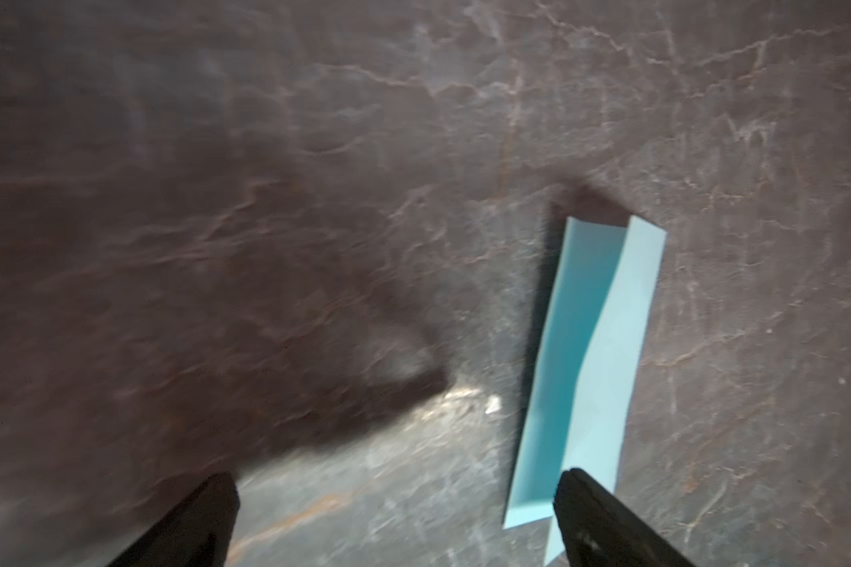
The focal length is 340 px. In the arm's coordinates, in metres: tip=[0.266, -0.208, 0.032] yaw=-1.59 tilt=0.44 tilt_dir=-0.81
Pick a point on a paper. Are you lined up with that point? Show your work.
Paper: pixel (590, 353)
Spot straight below the gripper: (376, 443)
Error right in the image: about 0.092 m
Error up in the image: about 0.020 m
Image right, in the arm's axes = (cos(yaw), sin(yaw)) = (cos(-1.59), sin(-1.59)) = (-0.019, -1.000)
Image up, in the arm's axes = (-sin(yaw), cos(yaw)) = (1.000, -0.019)
Move = error right * image right + error up * image up = 0.092 * (-0.019, -1.000) + 0.020 * (1.000, -0.019) = (0.018, -0.092) m
New position = tip + move = (0.266, -0.208) + (0.018, -0.092) = (0.284, -0.300) m
Length of the move = sqrt(0.018^2 + (-0.092)^2) = 0.094 m
Lined up (within 0.02 m)? 0.094 >= 0.02, so no
